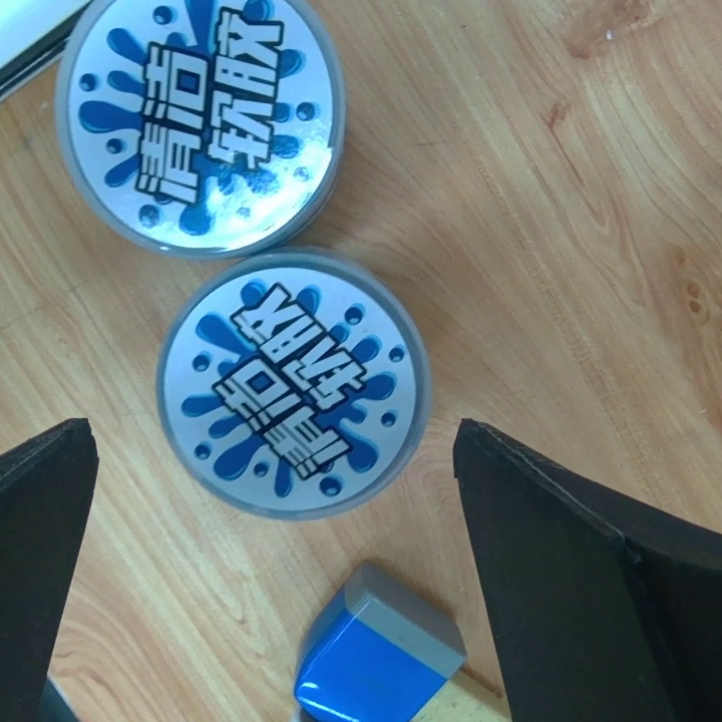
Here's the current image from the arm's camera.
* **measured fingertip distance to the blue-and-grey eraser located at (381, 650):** 10.9 cm
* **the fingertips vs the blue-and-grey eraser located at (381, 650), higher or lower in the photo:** higher
